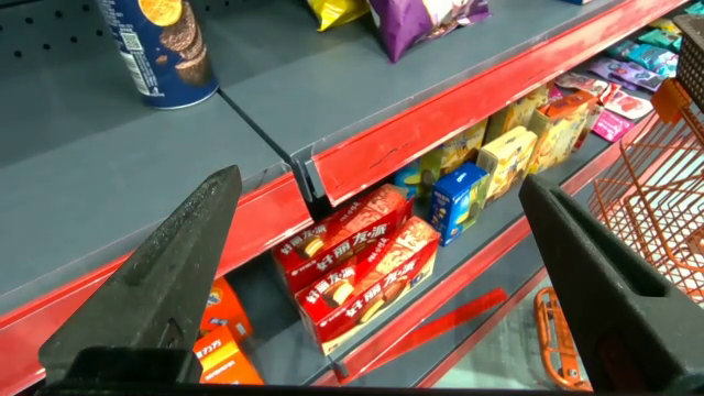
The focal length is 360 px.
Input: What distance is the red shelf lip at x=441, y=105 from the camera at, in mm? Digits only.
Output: 310
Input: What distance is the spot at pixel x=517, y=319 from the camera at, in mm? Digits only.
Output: 1063
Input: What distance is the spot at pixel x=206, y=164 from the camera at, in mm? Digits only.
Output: 253
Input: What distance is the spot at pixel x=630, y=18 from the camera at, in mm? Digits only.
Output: 449
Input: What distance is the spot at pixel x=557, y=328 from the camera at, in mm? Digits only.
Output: 957
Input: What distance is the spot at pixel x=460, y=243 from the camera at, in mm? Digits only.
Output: 687
